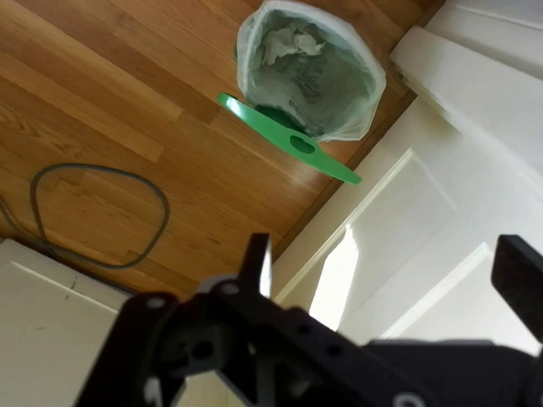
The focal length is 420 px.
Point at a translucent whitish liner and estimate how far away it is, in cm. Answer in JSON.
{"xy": [342, 79], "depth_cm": 91.5}
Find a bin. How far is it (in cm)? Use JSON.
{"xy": [372, 76], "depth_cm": 80.7}
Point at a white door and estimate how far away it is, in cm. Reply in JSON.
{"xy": [412, 226], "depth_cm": 81.1}
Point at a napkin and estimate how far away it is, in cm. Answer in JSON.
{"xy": [291, 42], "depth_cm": 90.8}
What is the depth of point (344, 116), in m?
0.84
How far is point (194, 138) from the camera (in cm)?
104.5
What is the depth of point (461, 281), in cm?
64.4
